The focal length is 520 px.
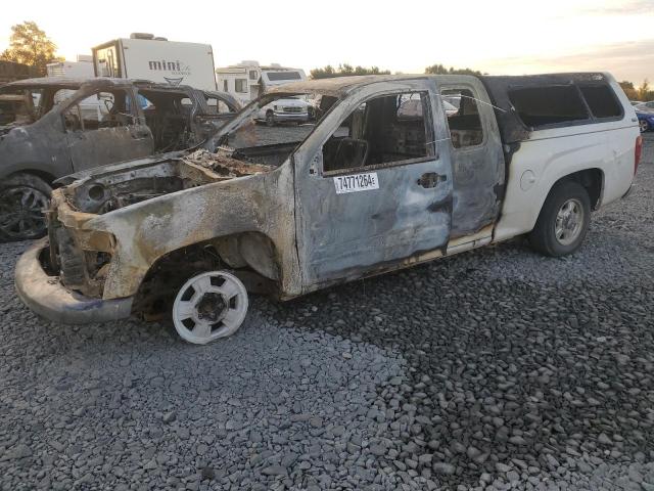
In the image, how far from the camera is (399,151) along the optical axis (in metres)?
4.59

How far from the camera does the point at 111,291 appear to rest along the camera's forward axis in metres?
3.14

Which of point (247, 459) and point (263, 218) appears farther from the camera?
point (263, 218)

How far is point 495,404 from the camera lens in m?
2.91

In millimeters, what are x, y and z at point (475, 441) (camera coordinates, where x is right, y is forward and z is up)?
(758, 2635, -997)

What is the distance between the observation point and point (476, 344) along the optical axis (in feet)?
11.6

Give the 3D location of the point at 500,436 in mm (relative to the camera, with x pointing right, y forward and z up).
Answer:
(893, 2666, -983)

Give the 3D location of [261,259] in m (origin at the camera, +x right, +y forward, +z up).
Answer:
(-0.46, 3.63, -0.10)

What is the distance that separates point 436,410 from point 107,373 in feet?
6.65

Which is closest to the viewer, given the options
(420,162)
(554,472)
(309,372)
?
(554,472)

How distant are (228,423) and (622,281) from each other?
3667 mm

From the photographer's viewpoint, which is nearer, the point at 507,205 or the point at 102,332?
the point at 102,332

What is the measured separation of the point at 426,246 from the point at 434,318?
589mm

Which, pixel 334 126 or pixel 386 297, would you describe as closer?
pixel 334 126

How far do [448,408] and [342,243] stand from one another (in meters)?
1.37

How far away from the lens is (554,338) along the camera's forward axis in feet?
11.9

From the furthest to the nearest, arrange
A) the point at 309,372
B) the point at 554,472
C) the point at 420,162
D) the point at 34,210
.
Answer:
the point at 34,210 > the point at 420,162 > the point at 309,372 > the point at 554,472

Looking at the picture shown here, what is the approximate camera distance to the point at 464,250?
4.43 meters

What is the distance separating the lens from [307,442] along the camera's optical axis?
104 inches

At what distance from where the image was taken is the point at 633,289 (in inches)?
173

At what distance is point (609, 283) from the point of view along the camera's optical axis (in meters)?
4.52

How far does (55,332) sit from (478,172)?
3492 millimetres

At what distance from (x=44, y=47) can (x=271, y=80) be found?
99.6 feet
